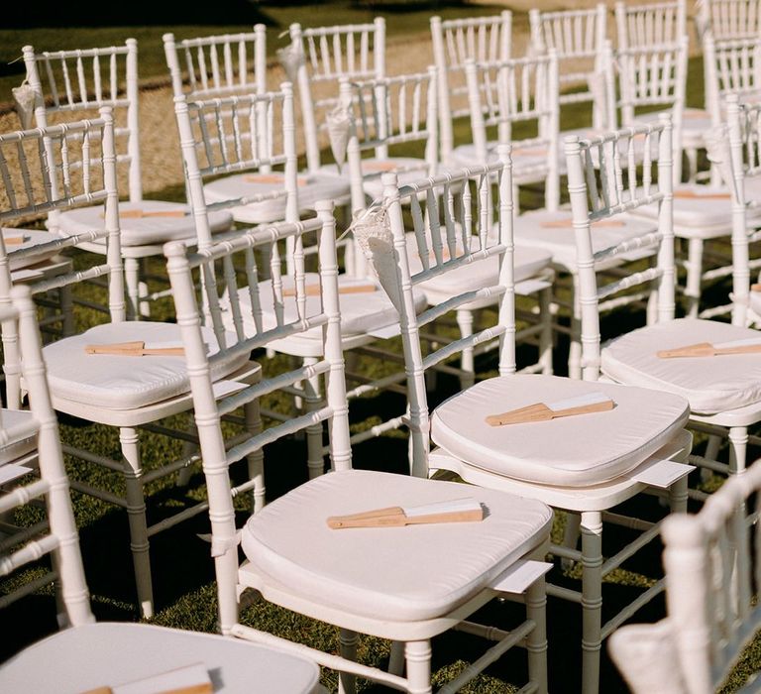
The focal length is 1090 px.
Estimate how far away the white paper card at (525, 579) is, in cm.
190.6
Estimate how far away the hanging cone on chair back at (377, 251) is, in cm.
238.5
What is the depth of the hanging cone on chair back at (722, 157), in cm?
335.3
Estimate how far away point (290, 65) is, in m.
4.949
